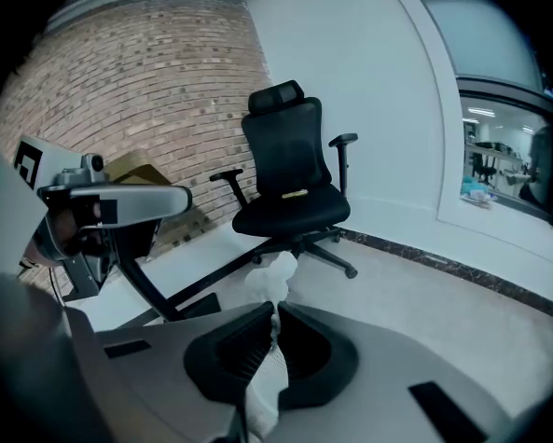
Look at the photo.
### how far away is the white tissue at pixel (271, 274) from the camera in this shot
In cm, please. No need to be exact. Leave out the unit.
12

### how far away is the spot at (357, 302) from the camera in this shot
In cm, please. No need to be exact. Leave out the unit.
56

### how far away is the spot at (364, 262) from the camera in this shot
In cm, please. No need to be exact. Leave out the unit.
77

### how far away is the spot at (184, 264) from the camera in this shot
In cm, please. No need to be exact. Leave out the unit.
78

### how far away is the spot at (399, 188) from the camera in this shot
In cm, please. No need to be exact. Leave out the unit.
61

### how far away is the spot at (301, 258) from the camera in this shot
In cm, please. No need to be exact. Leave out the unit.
94

